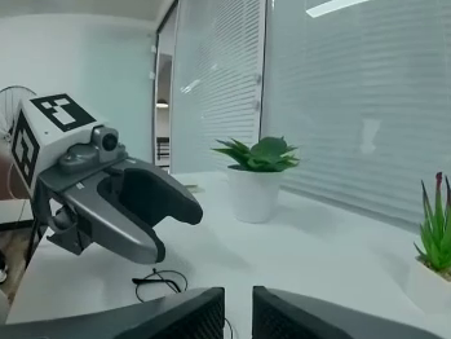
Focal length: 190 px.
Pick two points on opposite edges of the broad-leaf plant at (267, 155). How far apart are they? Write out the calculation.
Physical size ~ 13.1 cm
Endpoints: (222, 155), (295, 155)
Apparent size = 295 - 222 = 73 px
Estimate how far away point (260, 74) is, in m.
0.648
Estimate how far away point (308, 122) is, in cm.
53.9
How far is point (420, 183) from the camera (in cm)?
32.2
